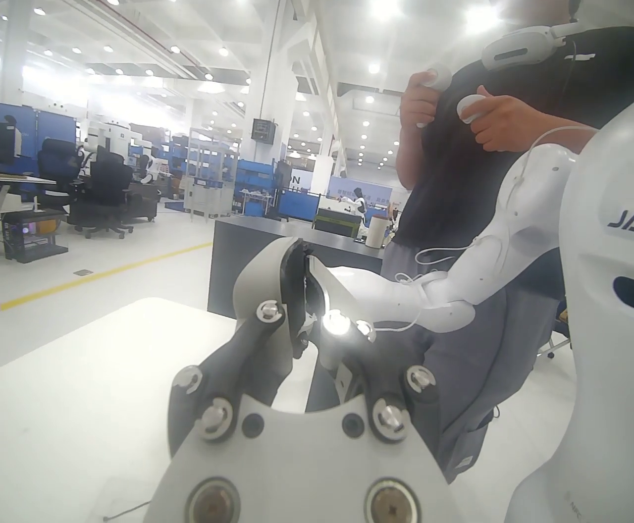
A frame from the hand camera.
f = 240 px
Are the camera and pixel x=130, y=160 separated by more than 1.8 metres?
Answer: yes
Quick one: pixel x=439, y=249 nearer the lens than pixel x=235, y=36?
Answer: yes
what is distance of pixel x=343, y=171 to the camera
Answer: 7.43 metres
